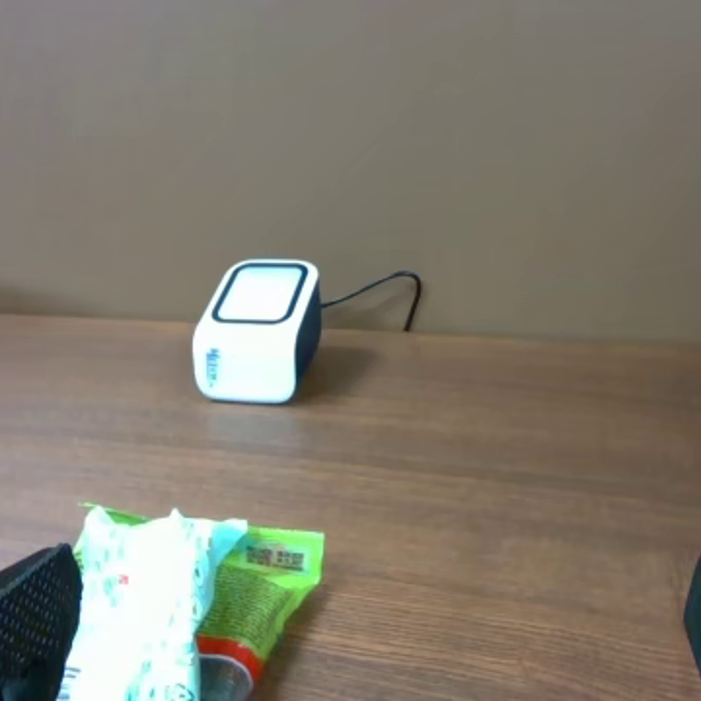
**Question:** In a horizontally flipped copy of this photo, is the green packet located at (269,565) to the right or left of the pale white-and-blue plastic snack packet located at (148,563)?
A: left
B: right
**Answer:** A: left

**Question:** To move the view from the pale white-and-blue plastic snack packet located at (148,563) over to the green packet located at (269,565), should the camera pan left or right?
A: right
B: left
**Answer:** A: right

